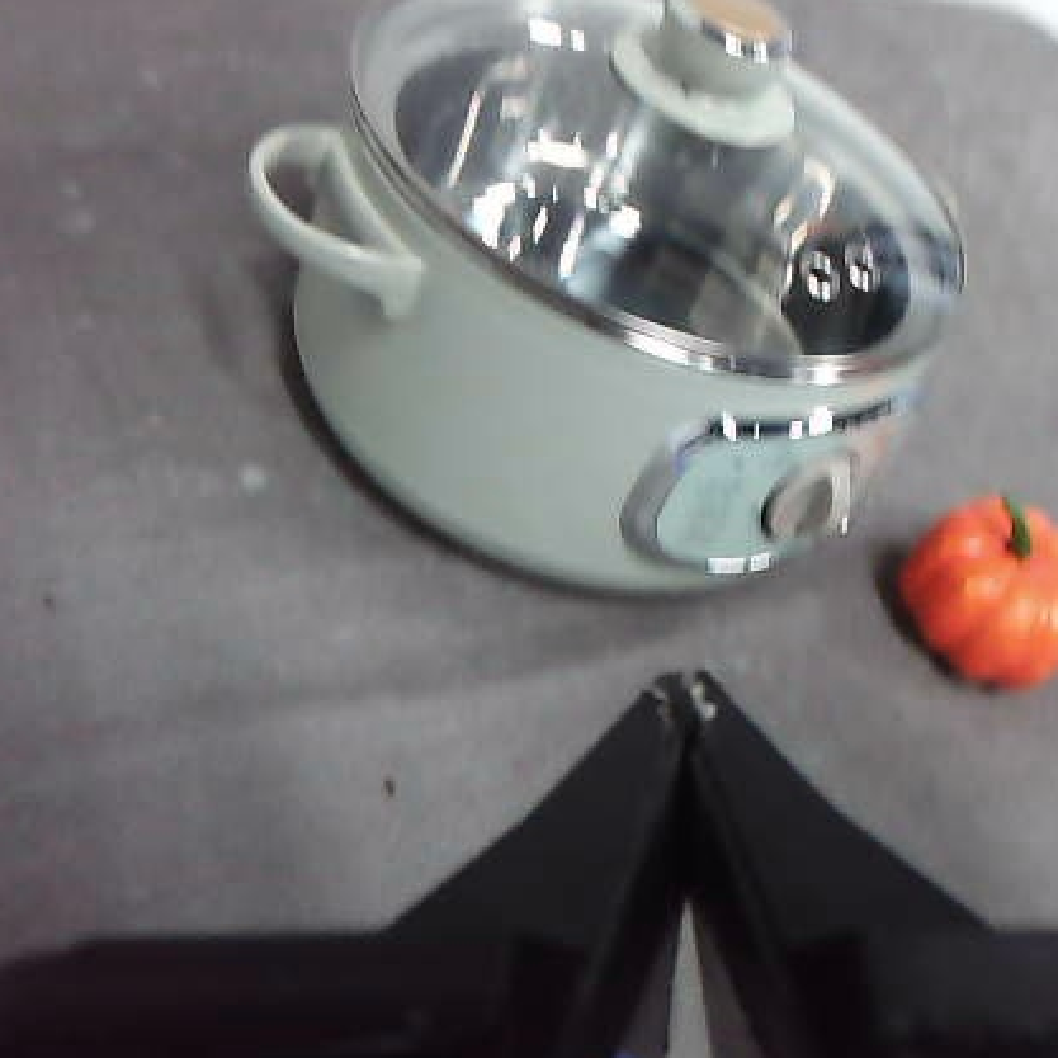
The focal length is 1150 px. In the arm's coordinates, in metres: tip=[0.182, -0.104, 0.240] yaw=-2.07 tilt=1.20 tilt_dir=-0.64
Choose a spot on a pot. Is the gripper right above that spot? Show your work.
Pot: pixel (539, 376)
Where the gripper would land: below the image
Gap right in the image ≈ -0.004 m
Gap up in the image ≈ 0.205 m
Image right, in the arm's axes = (cos(yaw), sin(yaw)) = (cos(-2.07), sin(-2.07)) = (-0.479, -0.878)
Image up, in the arm's axes = (-sin(yaw), cos(yaw)) = (0.878, -0.479)
Move = gap right · image right + gap up · image up = -0.004 · (-0.479, -0.878) + 0.205 · (0.878, -0.479) = (0.182, -0.095) m
Target = tip + move = (0.182, -0.104) + (0.182, -0.095) = (0.364, -0.199) m
Distance to move = √(0.182² + (-0.095)²) = 0.205 m
Lined up (within 0.02 m)? 0.205 ≥ 0.02, so no
